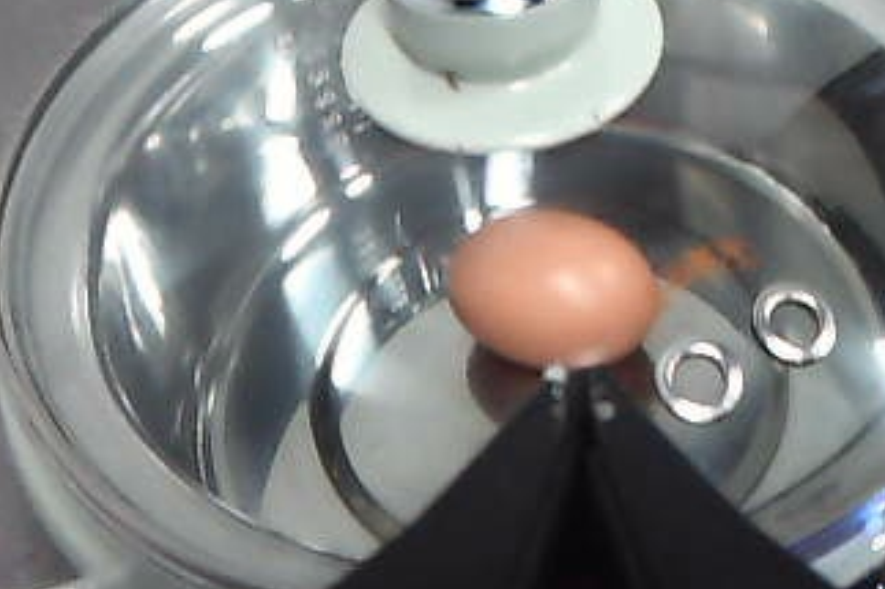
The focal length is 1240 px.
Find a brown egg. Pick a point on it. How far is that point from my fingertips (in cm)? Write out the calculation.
Where the fingertips would meet: at (578, 412), depth ~ 13.3 cm
Brown egg: at (552, 286), depth ~ 29.4 cm
Forward = object depth - fingertip depth = 29.4 - 13.3 = 16.1 cm
Right of the fingertips ~ -0.6 cm
Down from the fingertips ~ 0.3 cm
Total distance = sqrt(forward**2 + right**2 + down**2) = sqrt(16.1**2 + (-0.6)**2 + 0.3**2) = 16.1 cm
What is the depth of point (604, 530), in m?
0.101
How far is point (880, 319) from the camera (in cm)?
34.2
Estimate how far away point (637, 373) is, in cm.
34.4
